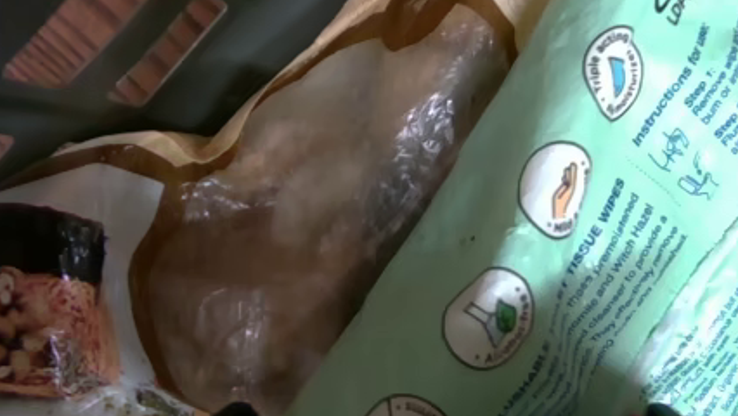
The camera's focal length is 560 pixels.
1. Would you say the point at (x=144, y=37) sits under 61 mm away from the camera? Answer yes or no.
no
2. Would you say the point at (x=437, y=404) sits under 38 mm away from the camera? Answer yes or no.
no
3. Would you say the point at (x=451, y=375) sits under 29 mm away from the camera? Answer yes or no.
no
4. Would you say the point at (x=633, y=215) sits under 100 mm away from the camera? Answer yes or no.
yes
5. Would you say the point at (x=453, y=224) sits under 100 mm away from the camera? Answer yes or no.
yes
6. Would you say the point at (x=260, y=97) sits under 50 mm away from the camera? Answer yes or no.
no
